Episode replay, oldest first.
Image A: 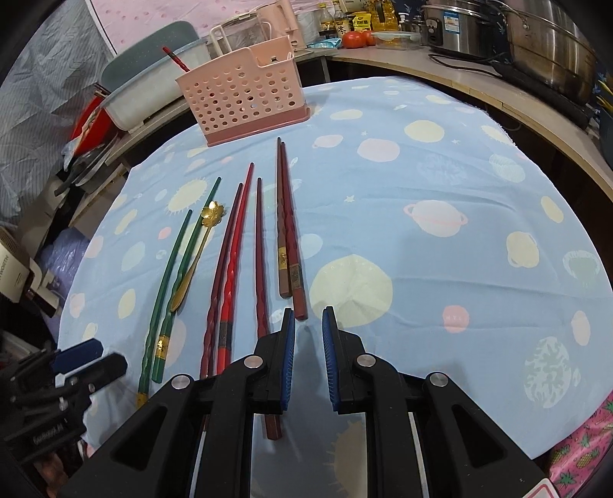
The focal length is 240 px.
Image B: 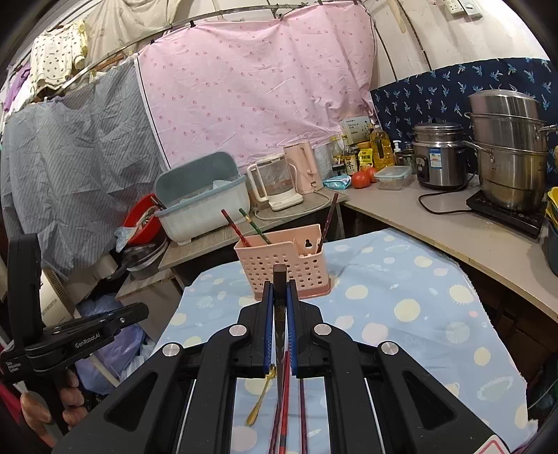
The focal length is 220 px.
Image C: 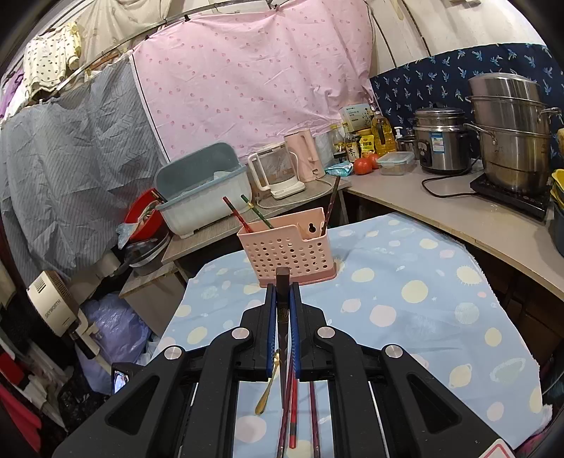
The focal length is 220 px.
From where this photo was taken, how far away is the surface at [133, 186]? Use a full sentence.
The camera is separated from the surface at [133, 186] by 37.9 in.
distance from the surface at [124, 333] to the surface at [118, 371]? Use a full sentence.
The distance separating the surface at [124, 333] and the surface at [118, 371] is roughly 35.8 in.
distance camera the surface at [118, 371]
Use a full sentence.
The camera's distance to the surface at [118, 371] comes out to 6.9 in.
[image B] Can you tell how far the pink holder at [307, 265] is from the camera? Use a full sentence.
The pink holder at [307, 265] sits 17.4 in from the camera.
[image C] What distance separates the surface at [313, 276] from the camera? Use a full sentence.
The distance from the camera to the surface at [313, 276] is 18.7 in.
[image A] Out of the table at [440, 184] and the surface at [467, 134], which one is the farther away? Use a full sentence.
Measured from the camera, the farther of the table at [440, 184] and the surface at [467, 134] is the surface at [467, 134].
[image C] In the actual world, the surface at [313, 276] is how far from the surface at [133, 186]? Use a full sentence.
The distance from the surface at [313, 276] to the surface at [133, 186] is 42.1 in.
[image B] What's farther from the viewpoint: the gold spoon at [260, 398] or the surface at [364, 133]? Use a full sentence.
Between the gold spoon at [260, 398] and the surface at [364, 133], the more distant from the lens is the surface at [364, 133].
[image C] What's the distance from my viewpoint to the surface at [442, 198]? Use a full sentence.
The camera's distance to the surface at [442, 198] comes out to 21.1 in.
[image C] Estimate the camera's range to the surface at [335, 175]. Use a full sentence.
The range from the camera to the surface at [335, 175] is 40.8 in.
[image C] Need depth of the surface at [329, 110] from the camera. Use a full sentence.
The surface at [329, 110] sits 44.6 in from the camera.
